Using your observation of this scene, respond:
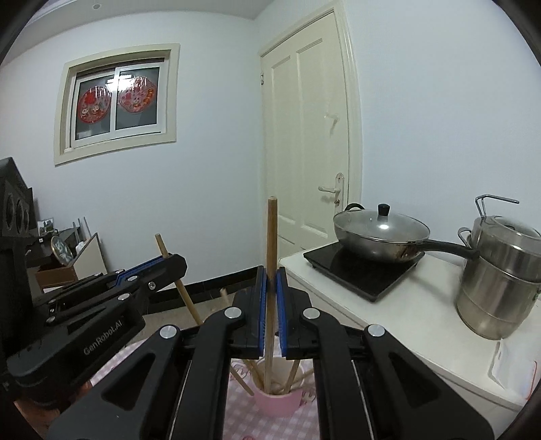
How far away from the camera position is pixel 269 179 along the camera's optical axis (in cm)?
157.5

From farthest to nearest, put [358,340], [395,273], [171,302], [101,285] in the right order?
1. [171,302]
2. [395,273]
3. [101,285]
4. [358,340]

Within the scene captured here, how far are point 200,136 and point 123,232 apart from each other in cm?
90.4

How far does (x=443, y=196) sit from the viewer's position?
0.545 m

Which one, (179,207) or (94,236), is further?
(179,207)

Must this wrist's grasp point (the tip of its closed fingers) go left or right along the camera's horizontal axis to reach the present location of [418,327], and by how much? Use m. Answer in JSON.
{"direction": "right", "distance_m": 0.320}

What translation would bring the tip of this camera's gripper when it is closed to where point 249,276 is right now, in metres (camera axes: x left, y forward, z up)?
(0.186, 1.737, -0.472)

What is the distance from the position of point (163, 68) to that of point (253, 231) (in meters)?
1.589

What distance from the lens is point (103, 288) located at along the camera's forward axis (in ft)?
0.354

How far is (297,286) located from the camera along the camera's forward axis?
0.589 m

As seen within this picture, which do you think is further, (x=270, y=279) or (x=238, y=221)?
(x=238, y=221)

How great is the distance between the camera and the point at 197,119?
1347mm

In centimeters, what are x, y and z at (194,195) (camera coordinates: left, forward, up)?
(55.1, 147.9, 19.2)

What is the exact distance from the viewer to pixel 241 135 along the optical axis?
1530 mm

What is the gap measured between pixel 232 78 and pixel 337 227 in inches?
58.32

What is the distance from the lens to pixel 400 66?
0.532 metres

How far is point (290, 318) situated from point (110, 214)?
159.6cm

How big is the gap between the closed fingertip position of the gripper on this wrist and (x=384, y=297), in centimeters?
45.5

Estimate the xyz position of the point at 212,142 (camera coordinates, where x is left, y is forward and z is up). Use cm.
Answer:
(41.9, 144.3, 58.4)

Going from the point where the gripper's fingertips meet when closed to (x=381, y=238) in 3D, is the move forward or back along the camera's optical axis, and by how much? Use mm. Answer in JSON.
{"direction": "forward", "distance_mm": 334}

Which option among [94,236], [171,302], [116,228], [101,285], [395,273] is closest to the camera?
[101,285]

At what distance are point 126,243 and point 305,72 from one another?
166.8 cm

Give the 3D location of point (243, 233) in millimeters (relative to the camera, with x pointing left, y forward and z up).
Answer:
(217, 1745, -103)

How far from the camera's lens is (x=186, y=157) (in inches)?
54.44

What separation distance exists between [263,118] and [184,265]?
5.161 ft

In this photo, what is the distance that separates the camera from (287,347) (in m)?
0.065

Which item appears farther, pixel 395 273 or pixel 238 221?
pixel 238 221
